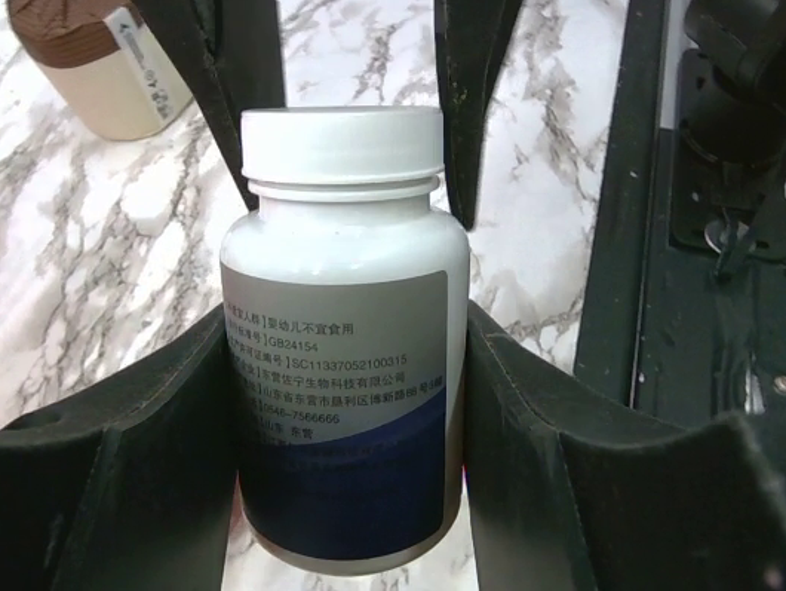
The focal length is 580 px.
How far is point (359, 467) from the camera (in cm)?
10.4
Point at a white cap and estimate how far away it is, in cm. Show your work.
Location: (361, 144)
Edge pixels: (242, 146), (442, 146)
Size in pixels = 442 - 242 = 200 px
Physical size ≈ 3.6 cm
Distance = focal length · physical size / size in pixels = 580 · 3.6 / 200 = 10.4 cm
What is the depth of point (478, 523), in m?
0.11
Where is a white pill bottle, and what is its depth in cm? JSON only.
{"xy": [343, 275], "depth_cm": 9.6}
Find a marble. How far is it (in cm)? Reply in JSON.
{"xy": [67, 260], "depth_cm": 42.7}
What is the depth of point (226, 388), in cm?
11.8
